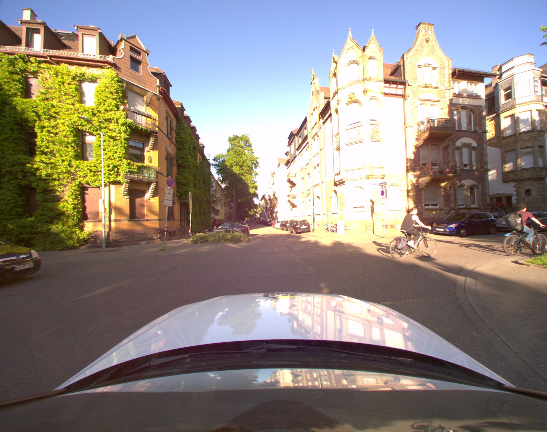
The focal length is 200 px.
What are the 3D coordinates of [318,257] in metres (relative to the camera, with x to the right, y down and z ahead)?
(1.46, 1.52, 7.31)

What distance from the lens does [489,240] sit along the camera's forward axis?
10759 mm

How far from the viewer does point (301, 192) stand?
3113 centimetres

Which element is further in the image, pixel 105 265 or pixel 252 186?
pixel 252 186

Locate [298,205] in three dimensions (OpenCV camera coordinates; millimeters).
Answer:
(3326, -1443, 32655)

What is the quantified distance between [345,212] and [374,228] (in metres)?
2.62

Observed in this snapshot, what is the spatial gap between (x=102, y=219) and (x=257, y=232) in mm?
15690

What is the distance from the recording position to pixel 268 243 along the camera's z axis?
1311 cm

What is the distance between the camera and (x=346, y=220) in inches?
685

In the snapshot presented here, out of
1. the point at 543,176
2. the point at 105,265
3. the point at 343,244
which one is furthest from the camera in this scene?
the point at 543,176

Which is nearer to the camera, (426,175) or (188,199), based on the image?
(426,175)

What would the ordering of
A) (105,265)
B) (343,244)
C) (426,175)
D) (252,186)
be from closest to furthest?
(105,265), (343,244), (426,175), (252,186)

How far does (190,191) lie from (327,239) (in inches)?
552

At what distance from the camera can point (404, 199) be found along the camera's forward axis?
17.1 metres

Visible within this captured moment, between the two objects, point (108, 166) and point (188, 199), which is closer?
point (108, 166)

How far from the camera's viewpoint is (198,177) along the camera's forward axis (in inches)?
1034

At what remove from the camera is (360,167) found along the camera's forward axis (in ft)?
53.9

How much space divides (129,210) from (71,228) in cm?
303

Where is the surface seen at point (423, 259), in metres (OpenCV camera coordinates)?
(4.73, 1.44, 6.65)

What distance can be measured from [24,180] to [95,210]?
3930 mm

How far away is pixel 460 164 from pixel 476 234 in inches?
320

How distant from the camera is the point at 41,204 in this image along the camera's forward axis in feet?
38.9

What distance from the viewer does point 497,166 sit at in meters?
22.2
